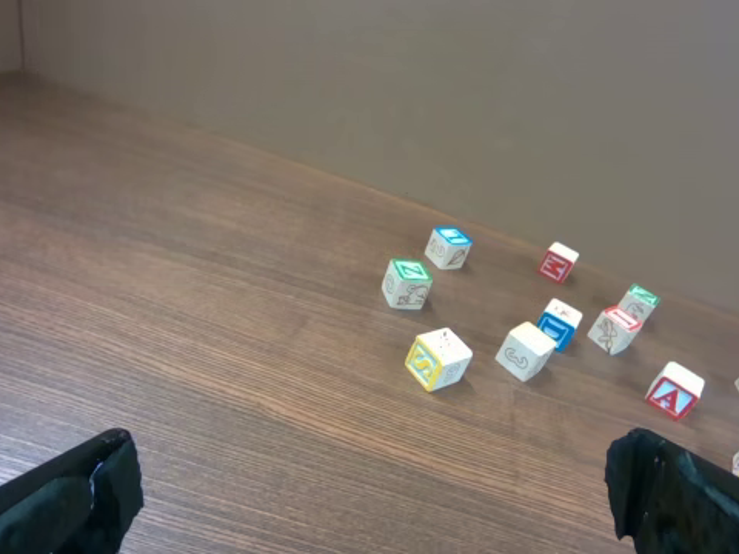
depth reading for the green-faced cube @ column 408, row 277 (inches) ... 15.9
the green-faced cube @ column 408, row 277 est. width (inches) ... 1.6
